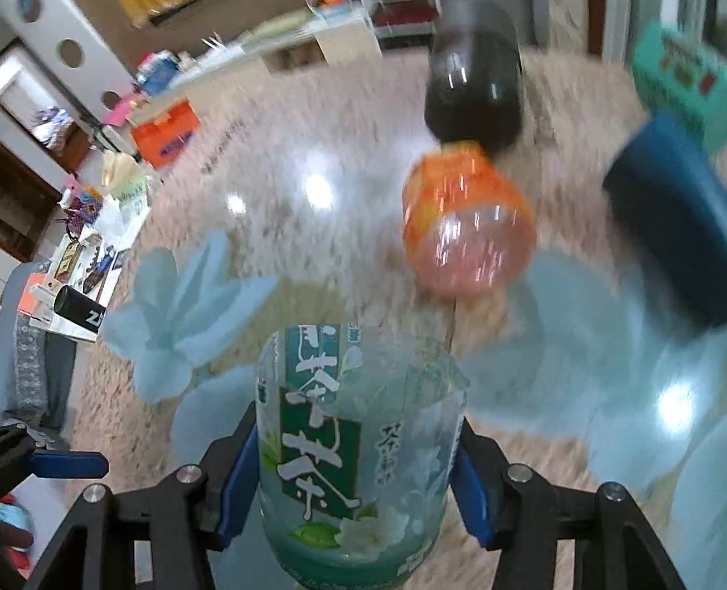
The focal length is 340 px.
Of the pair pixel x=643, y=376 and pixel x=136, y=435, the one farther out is pixel x=136, y=435.
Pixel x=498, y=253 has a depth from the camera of 145 mm.
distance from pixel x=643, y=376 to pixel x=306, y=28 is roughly 1674 mm
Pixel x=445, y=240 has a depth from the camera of 141 mm.
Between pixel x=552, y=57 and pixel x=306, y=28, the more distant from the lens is pixel x=306, y=28.
